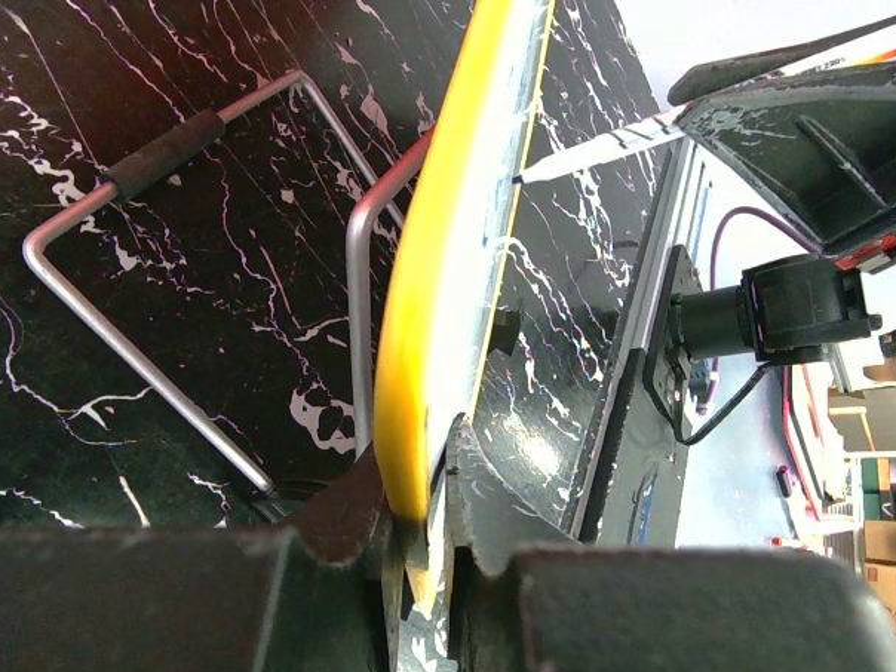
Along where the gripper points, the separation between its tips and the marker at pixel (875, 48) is 115 millimeters.
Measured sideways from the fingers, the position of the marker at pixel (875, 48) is 145 millimeters right.
